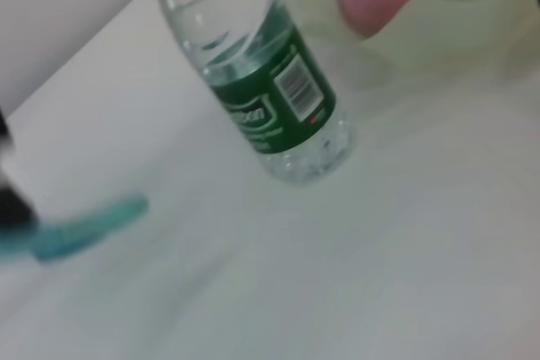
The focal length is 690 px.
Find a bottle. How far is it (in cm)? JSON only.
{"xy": [240, 38], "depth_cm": 35.5}
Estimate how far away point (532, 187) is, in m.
0.327
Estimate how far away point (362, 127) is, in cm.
42.7
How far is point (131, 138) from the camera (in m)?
0.593
